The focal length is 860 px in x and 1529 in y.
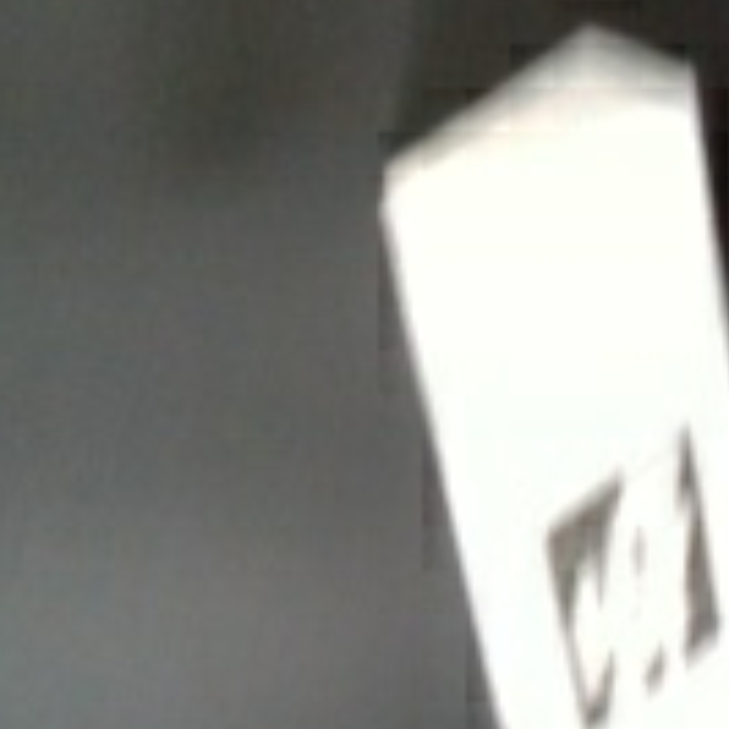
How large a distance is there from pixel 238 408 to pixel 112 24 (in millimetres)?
32

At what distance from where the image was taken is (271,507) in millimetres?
126

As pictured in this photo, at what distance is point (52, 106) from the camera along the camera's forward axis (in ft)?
0.375

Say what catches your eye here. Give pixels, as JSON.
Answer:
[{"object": "blurred white leg", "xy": [633, 457]}]

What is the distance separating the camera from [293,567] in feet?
0.421

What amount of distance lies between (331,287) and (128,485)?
3.2 centimetres

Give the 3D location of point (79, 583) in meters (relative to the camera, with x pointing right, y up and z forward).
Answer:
(-0.040, -0.018, 0.125)

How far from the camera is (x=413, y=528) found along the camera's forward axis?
13.0 cm

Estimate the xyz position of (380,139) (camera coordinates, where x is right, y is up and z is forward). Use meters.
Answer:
(0.002, 0.017, 0.119)

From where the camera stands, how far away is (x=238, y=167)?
0.387ft

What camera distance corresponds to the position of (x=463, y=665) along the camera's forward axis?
0.135 m

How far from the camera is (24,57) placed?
113mm

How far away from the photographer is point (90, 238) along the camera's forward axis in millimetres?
117

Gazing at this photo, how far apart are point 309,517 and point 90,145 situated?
0.135 ft
